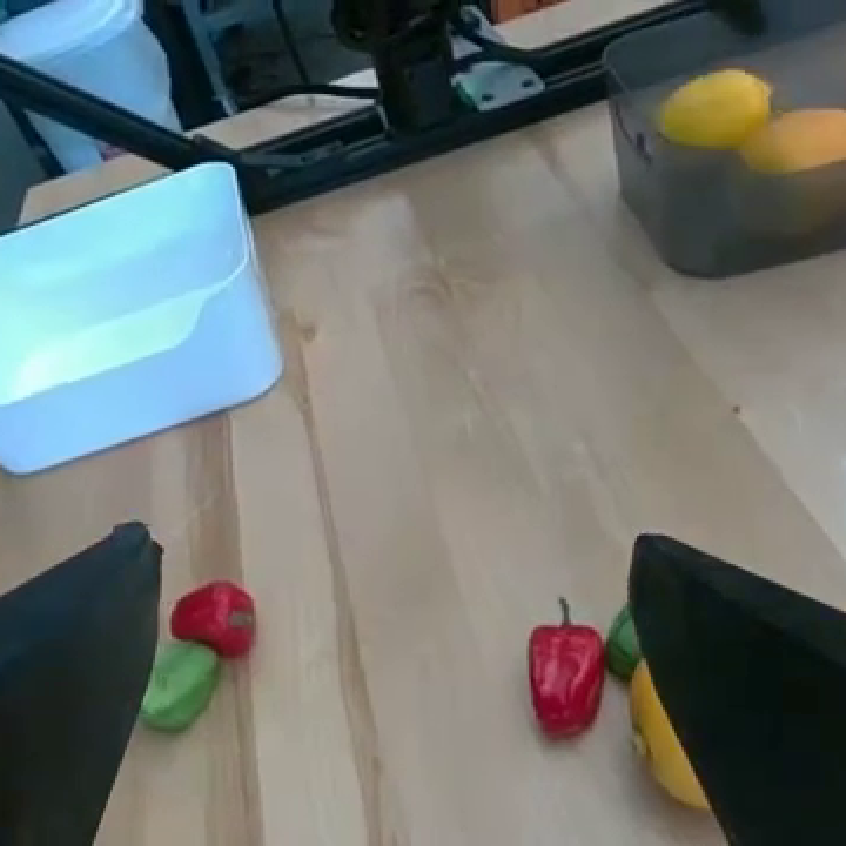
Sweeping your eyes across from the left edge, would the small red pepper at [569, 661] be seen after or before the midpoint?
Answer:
after
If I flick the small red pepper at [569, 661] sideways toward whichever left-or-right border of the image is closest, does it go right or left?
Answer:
right
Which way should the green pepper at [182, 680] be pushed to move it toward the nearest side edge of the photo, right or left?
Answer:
left
